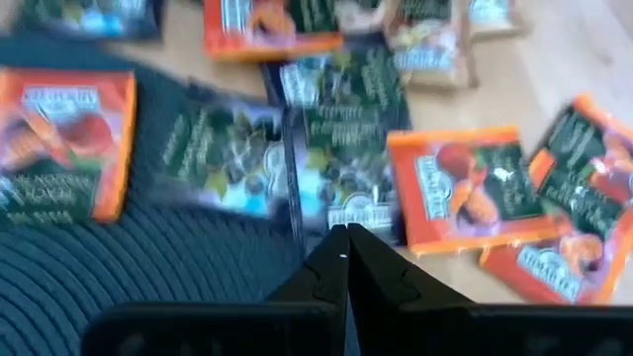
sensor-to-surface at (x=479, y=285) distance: 16 centimetres
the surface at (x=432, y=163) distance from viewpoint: 17 centimetres
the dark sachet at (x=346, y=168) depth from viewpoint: 16 centimetres
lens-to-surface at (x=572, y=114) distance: 19 centimetres
